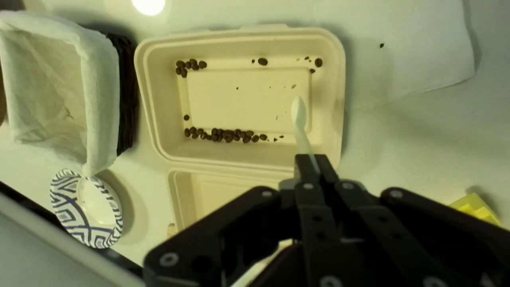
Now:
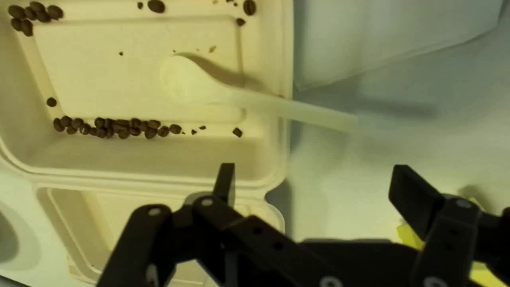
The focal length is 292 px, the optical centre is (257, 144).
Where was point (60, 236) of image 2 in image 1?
[174, 210]
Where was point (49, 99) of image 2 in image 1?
[185, 115]
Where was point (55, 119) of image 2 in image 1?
[186, 129]
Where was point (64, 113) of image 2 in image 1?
[192, 125]
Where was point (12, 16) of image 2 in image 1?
[177, 66]
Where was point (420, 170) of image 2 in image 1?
[435, 172]
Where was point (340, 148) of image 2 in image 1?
[376, 154]
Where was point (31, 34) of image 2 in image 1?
[185, 76]
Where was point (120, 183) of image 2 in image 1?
[227, 168]
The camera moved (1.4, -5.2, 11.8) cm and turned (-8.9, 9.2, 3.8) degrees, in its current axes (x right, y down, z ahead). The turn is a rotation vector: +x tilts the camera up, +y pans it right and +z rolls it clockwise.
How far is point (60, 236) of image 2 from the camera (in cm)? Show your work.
Match in image 1: (174, 210)
Lens distortion: small
Without the rotation = (174, 210) rotated by (8.9, -9.2, -3.8) degrees = (127, 173)
Disparity in x = 127 − 60 = 67 px
Pixels from centre = 127 − 257 = -130 px
Depth = (focal length × move right − pixels from centre × move ahead) ÷ disparity = (292 × 1.4 − (-130) × 11.8) ÷ 67 = (408.8 − (-1534)) ÷ 67 = 1942.8 ÷ 67 = 29.0 cm
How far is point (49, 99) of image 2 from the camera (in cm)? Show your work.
Match in image 1: (185, 115)
Lens distortion: small
Without the rotation = (185, 115) rotated by (8.9, -9.2, -3.8) degrees = (126, 72)
Disparity in x = 126 − 49 = 77 px
Pixels from centre = 126 − 257 = -131 px
Depth = (focal length × move right − pixels from centre × move ahead) ÷ disparity = (292 × 1.4 − (-131) × 11.8) ÷ 77 = (408.8 − (-1545.8)) ÷ 77 = 1954.6 ÷ 77 = 25.4 cm
